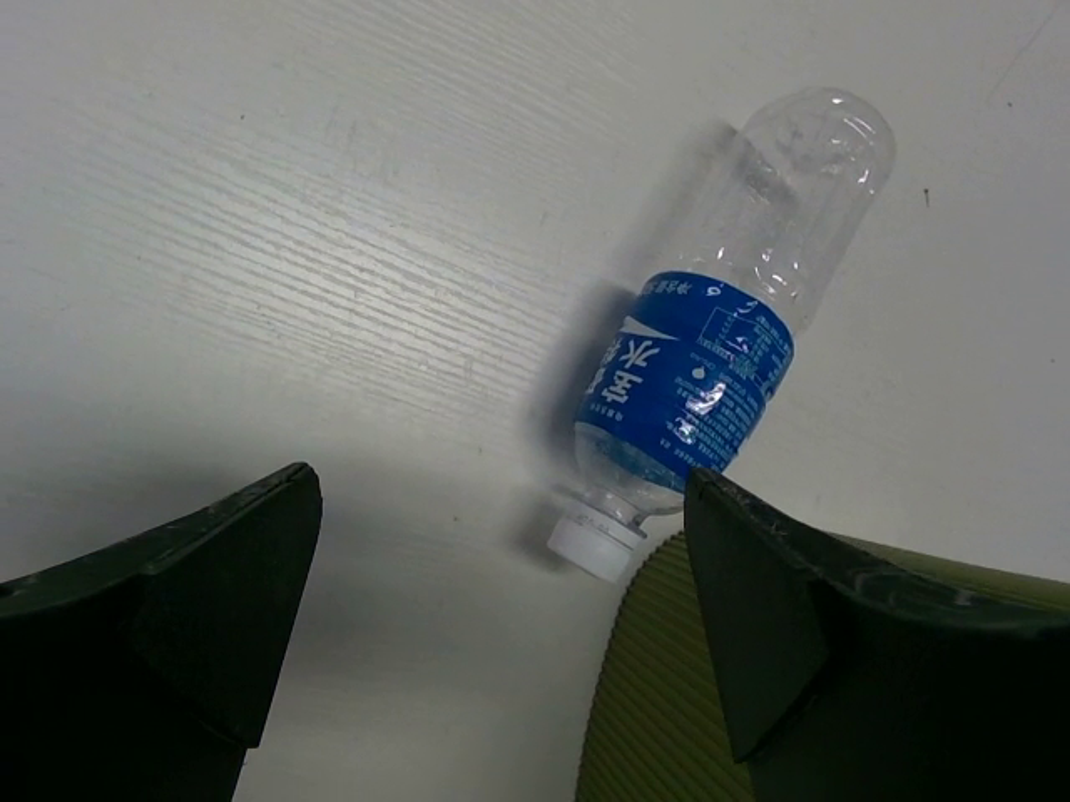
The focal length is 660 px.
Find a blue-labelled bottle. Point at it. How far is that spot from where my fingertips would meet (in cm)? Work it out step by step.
Where the fingertips would meet: pixel (498, 481), depth ≈ 14.9 cm
Blue-labelled bottle: pixel (692, 368), depth ≈ 22.8 cm
Ahead = object depth − fingertip depth = 22.8 − 14.9 = 7.9 cm
Right of the fingertips ≈ 6.5 cm
Down from the fingertips ≈ -3.0 cm
Distance = √(ahead² + right² + down²) = √(7.9² + 6.5² + (-3.0)²) = 10.7 cm
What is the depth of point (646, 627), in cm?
27.0
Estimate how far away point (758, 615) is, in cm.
10.1
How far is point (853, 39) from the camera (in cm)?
32.7
